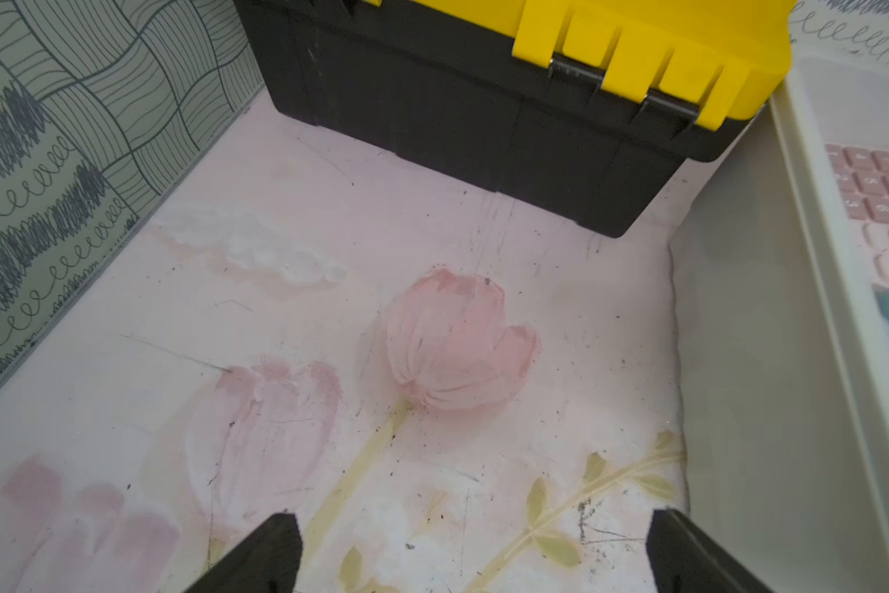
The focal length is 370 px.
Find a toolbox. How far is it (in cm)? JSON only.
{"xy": [556, 102], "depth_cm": 22.6}
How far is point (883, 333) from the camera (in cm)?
13.7
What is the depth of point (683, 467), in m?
0.255
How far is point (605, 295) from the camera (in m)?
0.305
